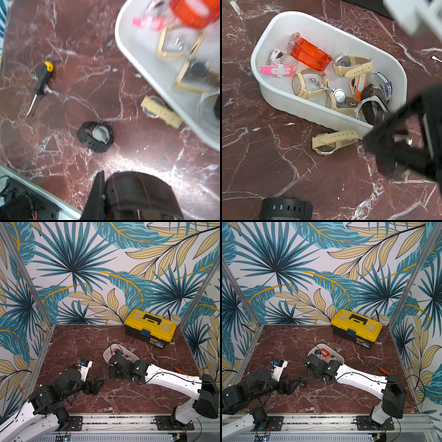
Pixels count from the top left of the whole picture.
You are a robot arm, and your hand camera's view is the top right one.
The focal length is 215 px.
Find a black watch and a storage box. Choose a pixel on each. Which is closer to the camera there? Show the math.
Black watch: at (286, 215), depth ≈ 24.0 cm
Storage box: at (290, 104), depth ≈ 31.8 cm
Compare the depths: 24.0 < 31.8
Closer to the camera: black watch
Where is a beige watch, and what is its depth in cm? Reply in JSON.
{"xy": [335, 142], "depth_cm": 36.1}
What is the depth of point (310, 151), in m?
0.35
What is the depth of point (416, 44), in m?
0.57
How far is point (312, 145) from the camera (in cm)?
35.1
